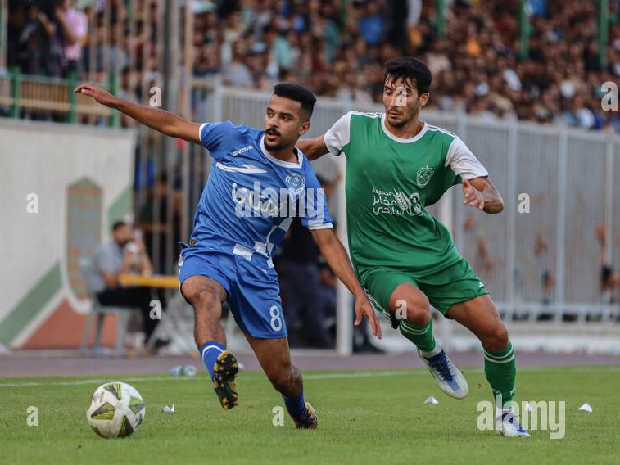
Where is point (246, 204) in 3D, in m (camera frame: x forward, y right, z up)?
(10.93, -0.38, 0.17)

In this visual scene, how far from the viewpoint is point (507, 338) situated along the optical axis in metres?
11.0

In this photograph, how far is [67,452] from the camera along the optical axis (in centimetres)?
943

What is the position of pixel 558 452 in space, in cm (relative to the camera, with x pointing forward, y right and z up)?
(996, 133, -118)

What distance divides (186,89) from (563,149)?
24.8 ft

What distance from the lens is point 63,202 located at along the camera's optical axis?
23.0 m

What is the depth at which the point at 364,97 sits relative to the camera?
88.1 ft

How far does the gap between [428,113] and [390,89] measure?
1461cm

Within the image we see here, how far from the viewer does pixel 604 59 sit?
124ft

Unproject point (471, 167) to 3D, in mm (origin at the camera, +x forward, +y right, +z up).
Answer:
(11199, 969, 391)

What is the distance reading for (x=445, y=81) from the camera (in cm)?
3112

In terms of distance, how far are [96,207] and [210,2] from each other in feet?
19.5

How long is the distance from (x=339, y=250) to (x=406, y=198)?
2.15 ft

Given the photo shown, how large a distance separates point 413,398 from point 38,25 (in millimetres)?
9654

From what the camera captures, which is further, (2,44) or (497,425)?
(2,44)

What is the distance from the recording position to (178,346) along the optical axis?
22673 millimetres

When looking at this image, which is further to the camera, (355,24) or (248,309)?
(355,24)

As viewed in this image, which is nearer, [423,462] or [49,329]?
[423,462]

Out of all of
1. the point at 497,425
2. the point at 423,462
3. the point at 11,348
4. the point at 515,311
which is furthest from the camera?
the point at 515,311

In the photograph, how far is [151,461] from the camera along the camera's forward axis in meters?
9.00

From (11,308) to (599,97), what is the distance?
1661 centimetres

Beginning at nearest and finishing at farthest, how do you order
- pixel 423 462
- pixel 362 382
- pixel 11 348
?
1. pixel 423 462
2. pixel 362 382
3. pixel 11 348

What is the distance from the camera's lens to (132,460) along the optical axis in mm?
9020
